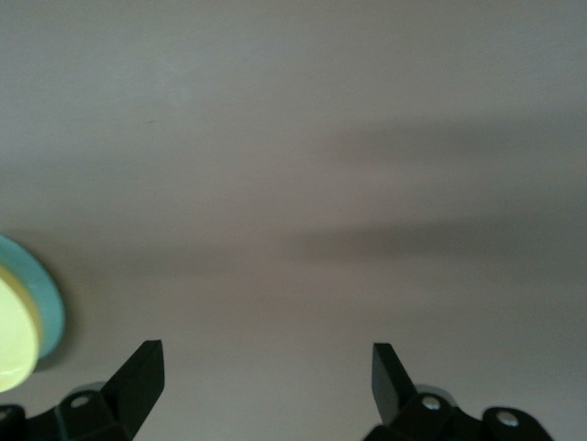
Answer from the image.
From where the camera stands, is pixel (562, 34) or the green plate seen at (51, 303) closer? -> pixel (562, 34)
Along the viewing direction, how far away is the yellow plate seen at (16, 333) in centimeters? -> 36.9
How far apart, point to point, are the yellow plate seen at (16, 333) and the green plate seen at (51, 303) in centimeters? -> 4.1
What's the z-distance of pixel (267, 213) from the camera in centimeters? -> 33.7
camera to pixel (116, 381) distance pls
Use centimeters. -> 11.6
Can you tell how far pixel (149, 163) is from the camera in centimeters? -> 33.1
Work out how far pixel (562, 34) is from pixel (200, 50). Use centimeters. -> 28.6
